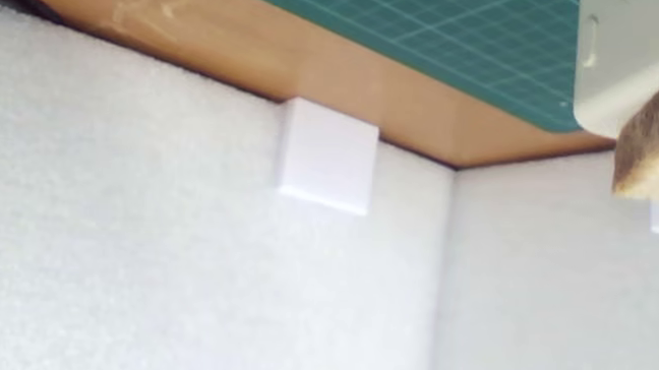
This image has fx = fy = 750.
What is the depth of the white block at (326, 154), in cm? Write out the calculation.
Physical size ≈ 6.7 cm
Opposite edges: (315, 201), (337, 111)
Size in pixels = sqrt((337 - 315)^2 + (201 - 111)^2) = 93 px
Distance = focal length * physical size / size in pixels = 750 * 6.7 / 93 = 54.0 cm
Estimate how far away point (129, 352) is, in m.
0.432
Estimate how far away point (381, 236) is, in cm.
56.6
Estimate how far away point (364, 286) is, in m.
0.549
